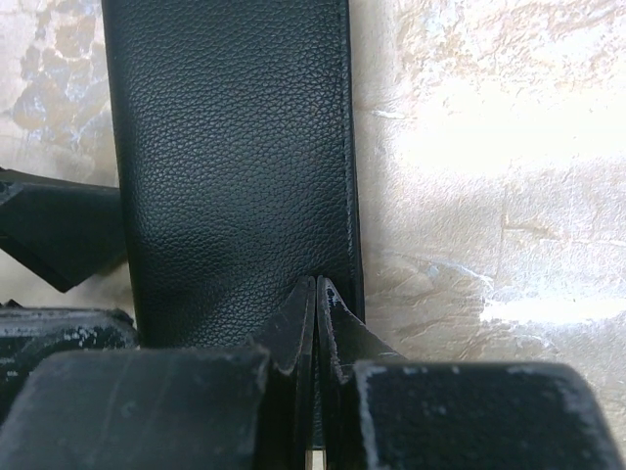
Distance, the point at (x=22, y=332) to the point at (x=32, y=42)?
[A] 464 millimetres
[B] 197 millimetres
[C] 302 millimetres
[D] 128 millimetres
B

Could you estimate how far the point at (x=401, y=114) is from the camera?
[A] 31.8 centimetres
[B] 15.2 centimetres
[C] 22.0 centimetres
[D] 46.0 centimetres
B

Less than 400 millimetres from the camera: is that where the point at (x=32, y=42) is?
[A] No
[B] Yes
B

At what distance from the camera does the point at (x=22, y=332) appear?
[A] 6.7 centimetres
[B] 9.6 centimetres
B

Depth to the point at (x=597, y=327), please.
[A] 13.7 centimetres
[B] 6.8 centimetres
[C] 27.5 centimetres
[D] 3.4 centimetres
A

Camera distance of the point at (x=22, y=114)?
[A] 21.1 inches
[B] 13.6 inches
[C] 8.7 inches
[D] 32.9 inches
C

